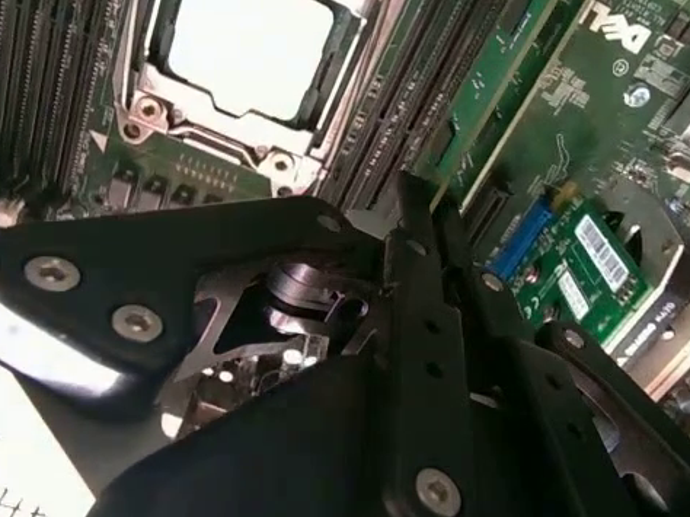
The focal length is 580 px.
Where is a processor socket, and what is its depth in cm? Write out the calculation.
Pixel: (268, 3)
Edges: (129, 21), (378, 57)
Apparent size = √((378 − 129)² + (57 − 21)²) = 252 px
Real size ≈ 7.7 cm
Depth = focal length × real size ÷ apparent size = 580 × 7.7 ÷ 252 = 17.7 cm
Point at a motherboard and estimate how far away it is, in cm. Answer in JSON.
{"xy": [607, 73], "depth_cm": 18.6}
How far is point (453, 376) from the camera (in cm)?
8.5
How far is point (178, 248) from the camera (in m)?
0.090
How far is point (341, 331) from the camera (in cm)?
11.5
